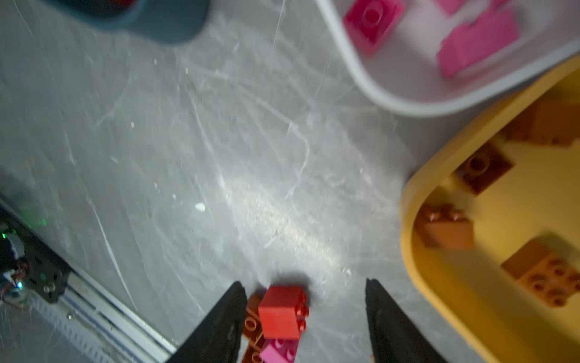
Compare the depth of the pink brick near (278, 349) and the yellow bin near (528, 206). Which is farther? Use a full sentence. From the camera's viewpoint, the farther of the pink brick near (278, 349) and the yellow bin near (528, 206) is the pink brick.
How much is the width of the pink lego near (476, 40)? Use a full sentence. The pink lego near (476, 40) is approximately 2.5 cm in width.
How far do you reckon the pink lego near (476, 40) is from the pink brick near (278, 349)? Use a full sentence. The 3D distance between the pink lego near (476, 40) and the pink brick near (278, 349) comes to 29.3 cm.
